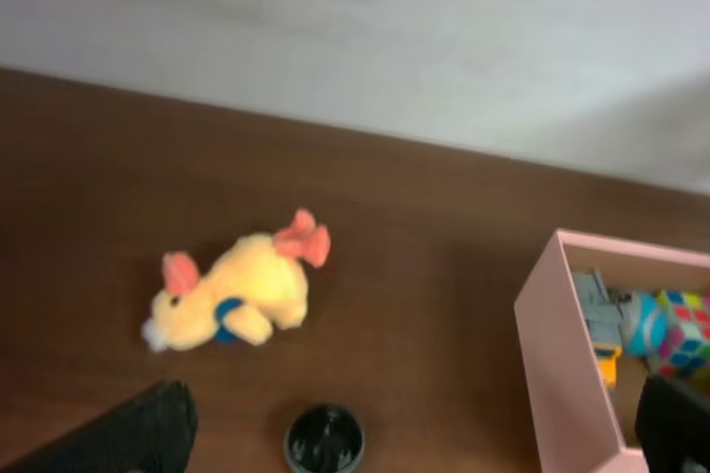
<question>Do I correct left or right to get aligned with the multicoloured puzzle cube seen at <699, 350>? Answer in a sentence.</question>
<answer>I'm going with right.</answer>
<question>Give the depth of the yellow plush toy seen at <223, 307> relative to the camera. Use millimeters. Answer in a sentence.</question>
<answer>The camera is 342 mm from the yellow plush toy seen at <223, 307>.</answer>
<question>Which direction and how far sideways to align the fingertips with the yellow plush toy seen at <223, 307>? Use millimeters. Tell me briefly.</question>
<answer>About 144 mm to the left.</answer>
<question>Would a 140 mm advance of the TCP along its approach vector fall short of the multicoloured puzzle cube seen at <699, 350>? (yes/no)</question>
<answer>yes</answer>
